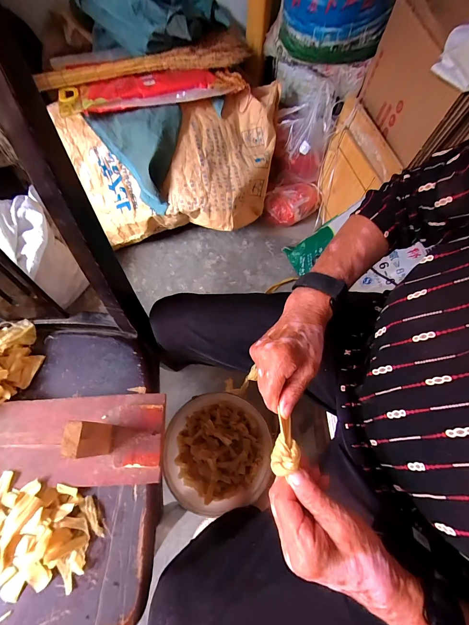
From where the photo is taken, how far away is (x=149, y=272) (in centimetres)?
100.1

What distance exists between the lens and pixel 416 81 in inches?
29.52

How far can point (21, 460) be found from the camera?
15.12 inches

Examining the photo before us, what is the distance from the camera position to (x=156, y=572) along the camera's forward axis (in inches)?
24.92

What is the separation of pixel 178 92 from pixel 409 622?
111.8cm

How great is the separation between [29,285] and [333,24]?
1.142m

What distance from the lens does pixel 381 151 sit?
83.5 cm

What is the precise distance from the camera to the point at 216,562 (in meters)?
0.326

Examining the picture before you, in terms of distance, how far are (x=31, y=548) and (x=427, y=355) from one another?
505 mm

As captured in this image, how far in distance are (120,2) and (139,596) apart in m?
1.260

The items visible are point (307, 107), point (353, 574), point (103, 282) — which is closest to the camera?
point (353, 574)

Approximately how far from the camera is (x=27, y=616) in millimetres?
328

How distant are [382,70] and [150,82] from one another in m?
0.700

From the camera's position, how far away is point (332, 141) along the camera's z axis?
3.220ft

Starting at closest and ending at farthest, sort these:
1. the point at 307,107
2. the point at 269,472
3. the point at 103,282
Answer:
the point at 103,282, the point at 269,472, the point at 307,107

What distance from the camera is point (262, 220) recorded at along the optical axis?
42.63 inches

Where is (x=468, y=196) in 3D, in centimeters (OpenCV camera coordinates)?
(23.3, -11.6, 27.3)

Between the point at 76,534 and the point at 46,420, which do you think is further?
the point at 46,420

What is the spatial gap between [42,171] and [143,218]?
0.709 meters

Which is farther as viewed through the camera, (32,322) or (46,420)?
(32,322)

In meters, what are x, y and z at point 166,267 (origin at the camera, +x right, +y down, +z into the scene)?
(-0.252, -0.168, 1.015)

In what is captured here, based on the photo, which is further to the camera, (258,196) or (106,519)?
(258,196)

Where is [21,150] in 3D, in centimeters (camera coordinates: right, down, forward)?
(-17.3, -13.2, 22.2)
